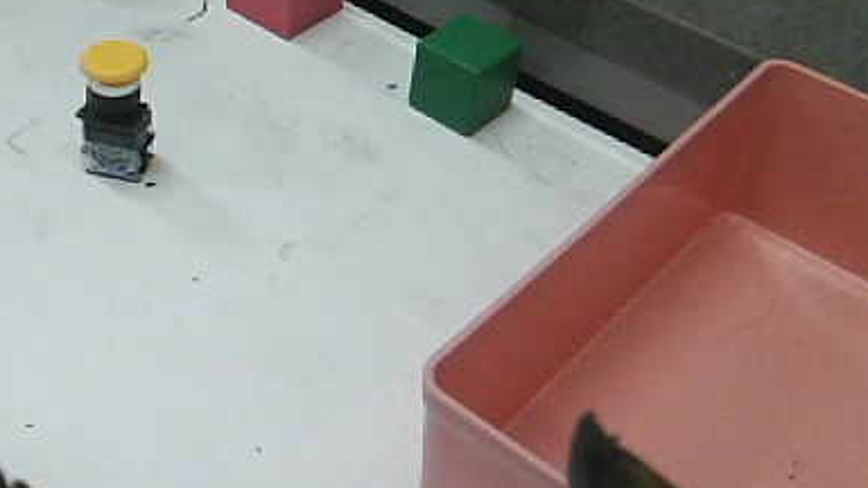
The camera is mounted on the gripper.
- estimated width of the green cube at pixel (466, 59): 69 mm
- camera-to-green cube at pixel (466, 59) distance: 673 mm
